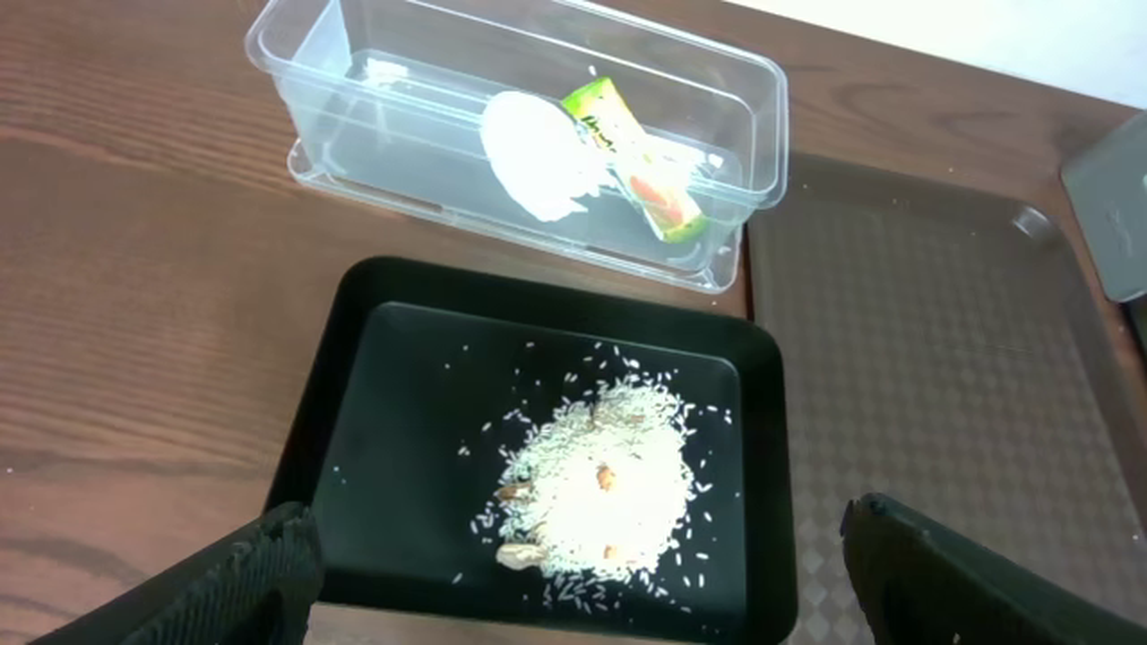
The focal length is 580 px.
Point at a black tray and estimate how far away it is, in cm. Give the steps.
Pixel: (391, 409)
Opposite edges: (294, 423), (788, 478)
Span in pixels = √((788 - 294)² + (478 - 423)²) = 497 px
Physical span ≈ 27.5 cm
Depth = focal length · physical span / span in pixels = 580 · 27.5 / 497 = 32.1 cm
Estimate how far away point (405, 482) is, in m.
0.33
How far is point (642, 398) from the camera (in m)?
0.38
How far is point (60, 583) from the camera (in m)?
0.28
